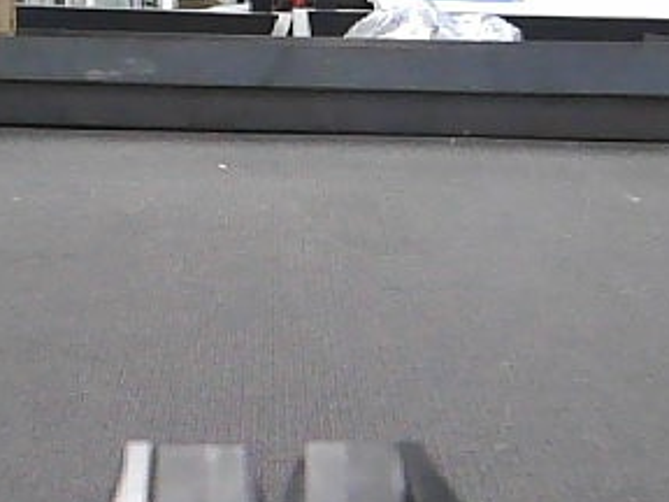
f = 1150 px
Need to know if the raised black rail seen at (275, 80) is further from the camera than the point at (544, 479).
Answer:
Yep.
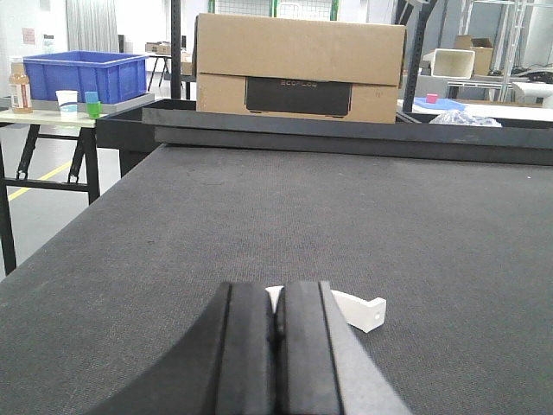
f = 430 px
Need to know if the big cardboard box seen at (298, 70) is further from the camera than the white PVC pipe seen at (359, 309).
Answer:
Yep.
